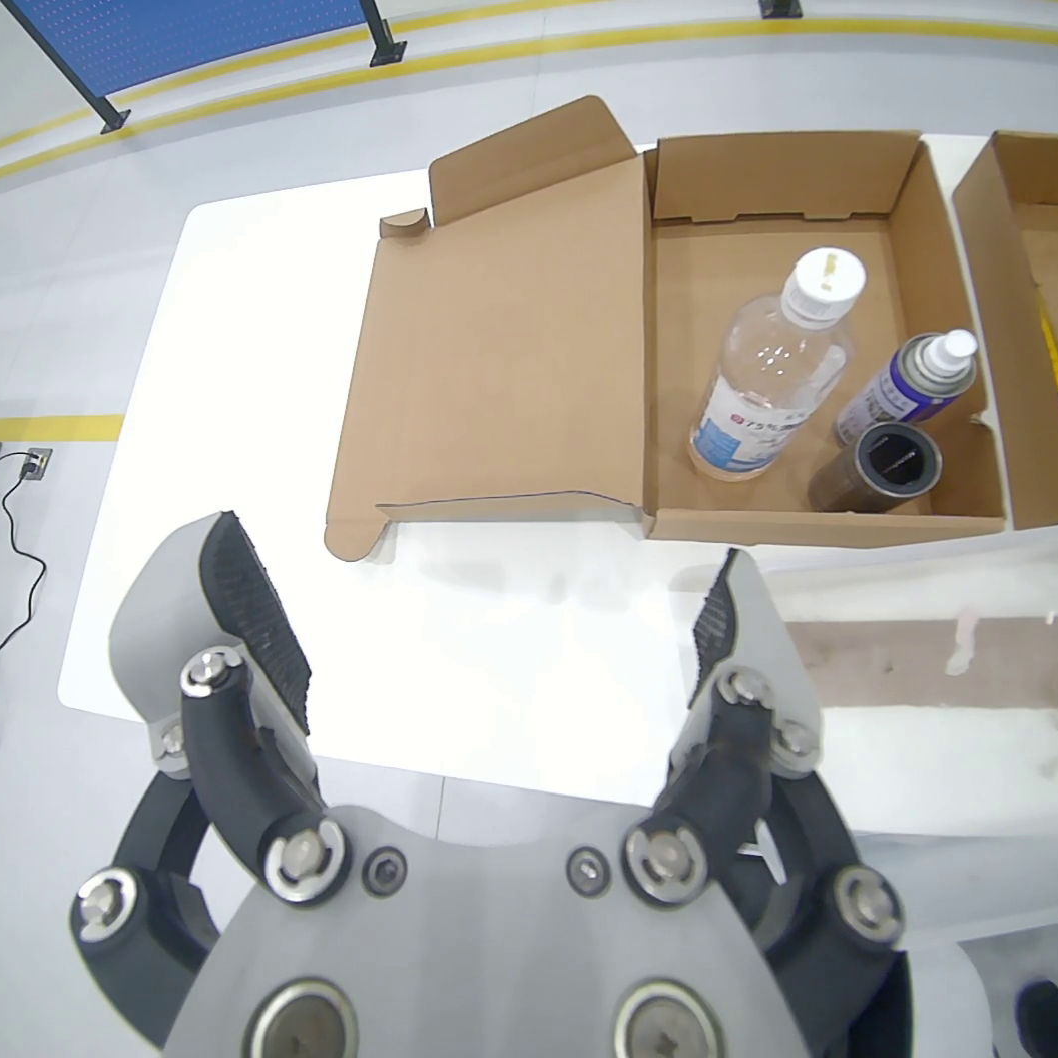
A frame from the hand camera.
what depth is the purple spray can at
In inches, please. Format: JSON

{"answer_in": 11.0}

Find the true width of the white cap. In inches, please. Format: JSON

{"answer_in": 1.2}

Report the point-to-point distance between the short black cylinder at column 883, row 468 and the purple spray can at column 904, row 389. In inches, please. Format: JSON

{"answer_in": 2.0}

